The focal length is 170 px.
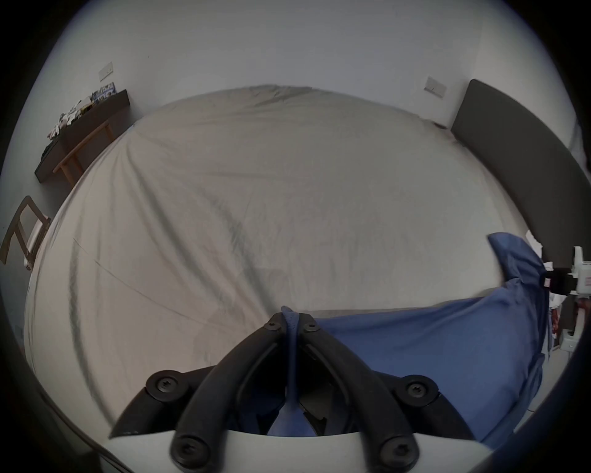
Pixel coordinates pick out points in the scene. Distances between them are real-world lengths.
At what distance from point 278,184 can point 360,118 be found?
46.6 cm

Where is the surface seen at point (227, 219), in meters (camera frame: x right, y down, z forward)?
(-0.081, -0.022, 0.197)

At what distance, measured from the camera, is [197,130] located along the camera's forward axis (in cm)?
35.4

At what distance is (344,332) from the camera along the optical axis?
137 millimetres

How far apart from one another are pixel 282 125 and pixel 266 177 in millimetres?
219

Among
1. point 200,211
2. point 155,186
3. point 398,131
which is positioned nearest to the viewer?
point 200,211

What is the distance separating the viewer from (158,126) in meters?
0.414

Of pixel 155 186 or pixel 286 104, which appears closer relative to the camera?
pixel 155 186

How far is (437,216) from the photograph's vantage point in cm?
23.3

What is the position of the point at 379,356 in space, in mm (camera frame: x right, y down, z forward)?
(78, 110, 127)

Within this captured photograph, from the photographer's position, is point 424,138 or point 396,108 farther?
point 396,108

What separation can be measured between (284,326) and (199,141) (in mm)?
403

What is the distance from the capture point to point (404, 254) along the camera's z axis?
188 millimetres

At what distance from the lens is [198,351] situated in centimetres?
11.7

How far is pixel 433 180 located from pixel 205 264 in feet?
1.481

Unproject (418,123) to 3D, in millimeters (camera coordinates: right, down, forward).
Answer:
(631, -587, 627)

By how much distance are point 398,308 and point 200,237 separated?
0.228 meters

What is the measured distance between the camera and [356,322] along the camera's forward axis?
0.142 meters

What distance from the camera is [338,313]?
14.8 centimetres

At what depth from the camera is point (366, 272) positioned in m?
0.172

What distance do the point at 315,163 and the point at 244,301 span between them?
0.236m

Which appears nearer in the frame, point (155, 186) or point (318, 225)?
point (318, 225)

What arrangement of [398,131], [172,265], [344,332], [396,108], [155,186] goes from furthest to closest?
[396,108], [398,131], [155,186], [172,265], [344,332]
